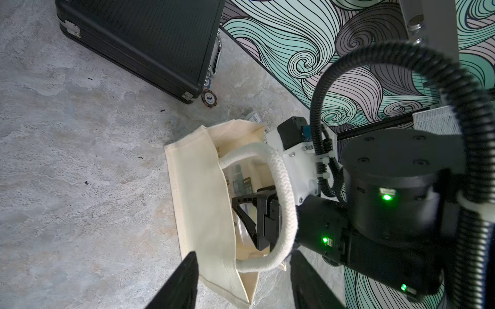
Along the viewing direction, how far away is the flat black hard case near (149, 40)?
Answer:
29.0 cm
In this camera frame, is the flat black hard case near (149, 40) above or below where the gripper is pointing, i.e. should it move up or down?
Answer:
up
What's the depth of the poker chip near (209, 98) in this frame?
Answer:
41.8 cm
How much do I need to move up or down, in my own frame, to center the gripper on the poker chip near (209, 98)?
Answer:
1.8 cm up
How far do the fingertips need to slide left or right to match up with the bag near (198, 187)?
Answer:
7.2 cm left
